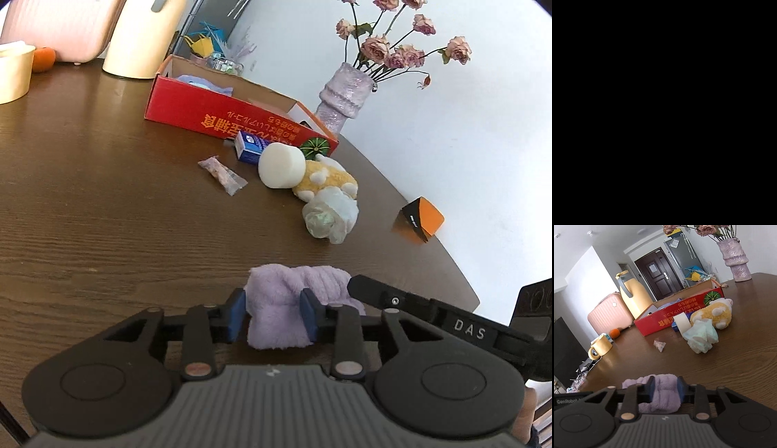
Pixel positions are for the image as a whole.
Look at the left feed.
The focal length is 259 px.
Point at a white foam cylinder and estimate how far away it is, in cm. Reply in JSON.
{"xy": [281, 166], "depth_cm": 31.8}
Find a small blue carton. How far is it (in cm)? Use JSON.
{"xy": [250, 147], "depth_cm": 34.8}
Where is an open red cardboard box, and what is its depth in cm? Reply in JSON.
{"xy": [221, 114], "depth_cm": 34.4}
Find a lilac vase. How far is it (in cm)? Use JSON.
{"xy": [340, 97], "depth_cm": 67.7}
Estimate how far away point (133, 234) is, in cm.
18.4
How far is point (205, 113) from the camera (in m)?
0.34
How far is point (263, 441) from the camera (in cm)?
3.5
